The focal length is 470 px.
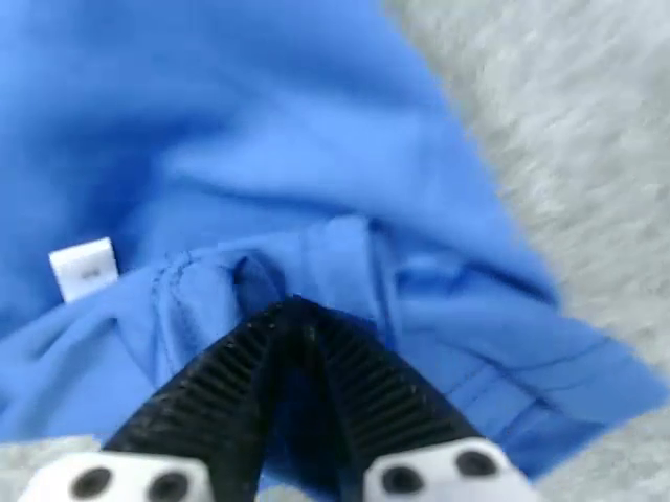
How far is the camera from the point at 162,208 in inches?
5.18

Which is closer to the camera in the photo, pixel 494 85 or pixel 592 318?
pixel 494 85

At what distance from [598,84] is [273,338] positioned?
106mm

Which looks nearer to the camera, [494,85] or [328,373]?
[328,373]

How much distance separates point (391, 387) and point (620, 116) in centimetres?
9.6

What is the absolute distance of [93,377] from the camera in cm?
14.3

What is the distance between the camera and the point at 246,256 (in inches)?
5.22

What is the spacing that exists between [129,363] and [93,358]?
1.1 cm

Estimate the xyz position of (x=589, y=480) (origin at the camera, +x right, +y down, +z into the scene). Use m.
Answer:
(0.097, 0.088, 0.178)

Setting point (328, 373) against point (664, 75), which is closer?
point (328, 373)

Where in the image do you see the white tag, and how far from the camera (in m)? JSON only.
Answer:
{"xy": [87, 268], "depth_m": 0.135}

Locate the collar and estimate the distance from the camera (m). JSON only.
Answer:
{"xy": [345, 252], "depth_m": 0.128}

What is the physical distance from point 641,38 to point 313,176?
90mm

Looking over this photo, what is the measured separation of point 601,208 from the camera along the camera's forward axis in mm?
137

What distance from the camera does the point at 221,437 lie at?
0.085 meters

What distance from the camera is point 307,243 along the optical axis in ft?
0.429

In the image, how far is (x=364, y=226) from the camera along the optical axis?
0.126 meters

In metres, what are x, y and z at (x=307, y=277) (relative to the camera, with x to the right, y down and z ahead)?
(-0.006, 0.009, 0.132)

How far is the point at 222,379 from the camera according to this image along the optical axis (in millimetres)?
99
